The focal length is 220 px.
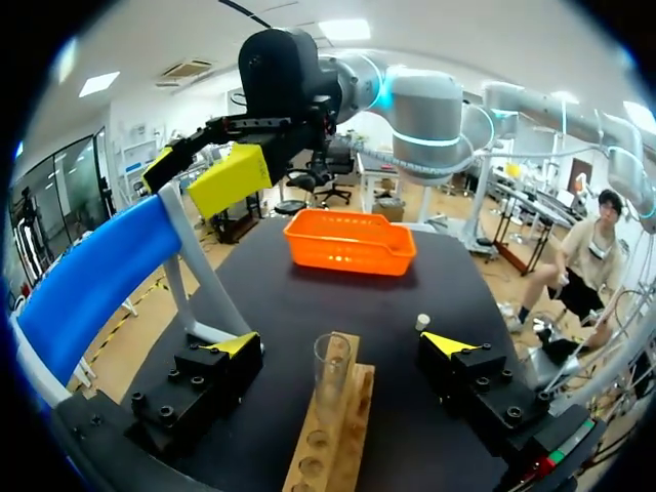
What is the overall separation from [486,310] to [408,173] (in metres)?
0.348

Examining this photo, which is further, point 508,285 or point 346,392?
point 508,285

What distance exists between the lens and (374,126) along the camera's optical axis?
431.7cm

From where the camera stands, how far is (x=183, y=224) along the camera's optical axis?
0.194 metres

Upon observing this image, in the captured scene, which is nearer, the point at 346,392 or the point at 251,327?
the point at 346,392

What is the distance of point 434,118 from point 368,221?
1.211 ft

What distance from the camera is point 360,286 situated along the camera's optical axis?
0.462 meters

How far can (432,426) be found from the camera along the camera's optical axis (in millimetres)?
210

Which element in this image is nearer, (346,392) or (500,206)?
(346,392)

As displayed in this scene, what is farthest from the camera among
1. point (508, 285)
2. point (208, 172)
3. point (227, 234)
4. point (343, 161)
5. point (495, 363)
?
point (343, 161)

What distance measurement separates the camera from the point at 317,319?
382 mm

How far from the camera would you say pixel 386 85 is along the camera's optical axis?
0.707 feet

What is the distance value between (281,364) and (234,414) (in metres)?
0.113

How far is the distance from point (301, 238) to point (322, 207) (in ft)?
7.806

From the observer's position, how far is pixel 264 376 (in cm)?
27.8

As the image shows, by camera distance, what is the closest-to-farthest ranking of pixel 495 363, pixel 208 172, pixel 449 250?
1. pixel 495 363
2. pixel 208 172
3. pixel 449 250

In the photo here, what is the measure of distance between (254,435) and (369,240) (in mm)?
523

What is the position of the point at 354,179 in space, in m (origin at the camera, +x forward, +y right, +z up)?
(3.813, 0.285, 1.401)

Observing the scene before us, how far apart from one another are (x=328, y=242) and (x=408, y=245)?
0.646 ft

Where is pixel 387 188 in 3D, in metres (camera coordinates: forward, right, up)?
(3.631, 0.867, 1.200)

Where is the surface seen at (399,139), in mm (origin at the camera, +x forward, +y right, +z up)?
(259, 83, 159)

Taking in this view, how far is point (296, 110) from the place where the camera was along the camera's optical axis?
0.437 ft

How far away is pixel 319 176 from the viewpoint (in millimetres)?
2241
